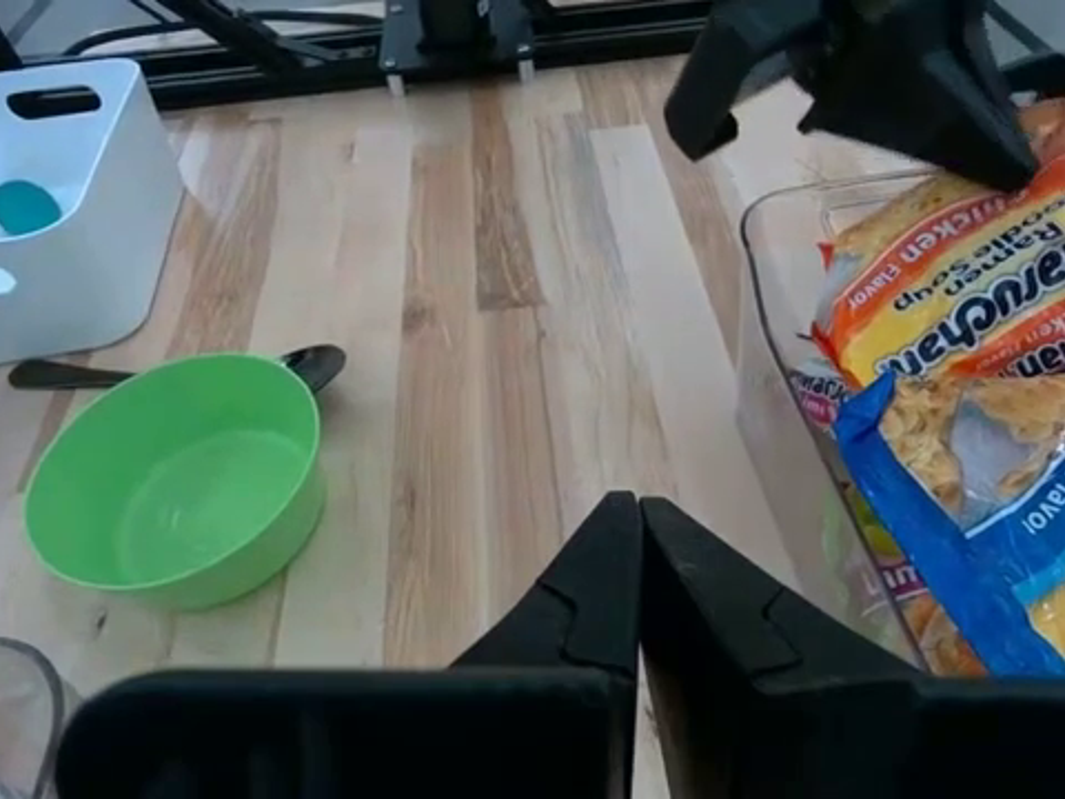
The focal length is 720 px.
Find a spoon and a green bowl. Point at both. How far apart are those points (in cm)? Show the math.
Spoon: at (318, 362), depth ≈ 35.6 cm
Green bowl: at (176, 498), depth ≈ 33.7 cm
Difference across the image ≈ 8.9 cm
Depth difference = 35.6 - 33.7 = 1.9 cm
Total distance = √(difference across the image² + depth difference²) = √(8.9² + 1.9²) = 9.1 cm
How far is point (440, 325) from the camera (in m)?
0.409
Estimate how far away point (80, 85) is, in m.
0.473
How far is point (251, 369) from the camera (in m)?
0.336
